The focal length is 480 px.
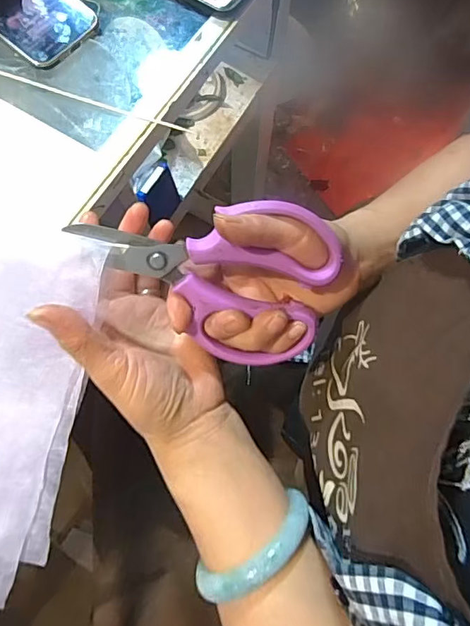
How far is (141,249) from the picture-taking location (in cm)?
27.4

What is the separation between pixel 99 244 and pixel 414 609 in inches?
8.02

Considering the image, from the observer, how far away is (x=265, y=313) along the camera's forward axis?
0.296 metres

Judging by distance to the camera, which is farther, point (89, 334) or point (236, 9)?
point (236, 9)

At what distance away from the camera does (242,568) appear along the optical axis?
0.294 m

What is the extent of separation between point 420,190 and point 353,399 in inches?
6.34

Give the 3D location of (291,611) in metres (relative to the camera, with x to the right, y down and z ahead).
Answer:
(0.029, 0.136, 0.295)

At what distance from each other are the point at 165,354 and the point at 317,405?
0.116m

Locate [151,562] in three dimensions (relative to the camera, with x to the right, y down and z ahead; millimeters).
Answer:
(-75, 207, 529)

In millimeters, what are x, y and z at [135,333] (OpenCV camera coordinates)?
(-62, 5, 317)

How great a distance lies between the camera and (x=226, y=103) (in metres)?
0.542

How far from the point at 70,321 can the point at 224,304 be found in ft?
0.284

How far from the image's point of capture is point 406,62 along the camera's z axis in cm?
89.8

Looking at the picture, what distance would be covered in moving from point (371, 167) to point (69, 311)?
104.6 cm

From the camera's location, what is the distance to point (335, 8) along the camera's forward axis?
80.9cm

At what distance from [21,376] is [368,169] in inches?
40.95

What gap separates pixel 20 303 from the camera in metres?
0.272

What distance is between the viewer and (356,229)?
31.6cm

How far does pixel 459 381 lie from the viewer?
236 millimetres
